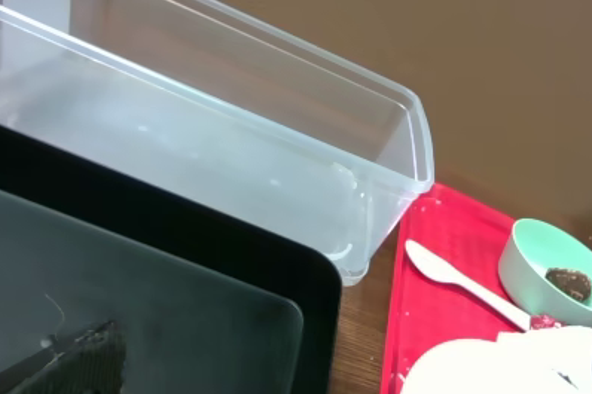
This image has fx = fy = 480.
(1) Relative to the black tray at (23, 225), is the red tray at (458, 226) farther from or closer to the camera?
Solution: farther
(2) Holding the red tray at (458, 226) in place, does the gripper have to shift left to align with it horizontally? (yes/no)
Solution: no
(3) In the picture, does the black tray at (23, 225) sit to the left or to the right of the jaws of the gripper?
Solution: left
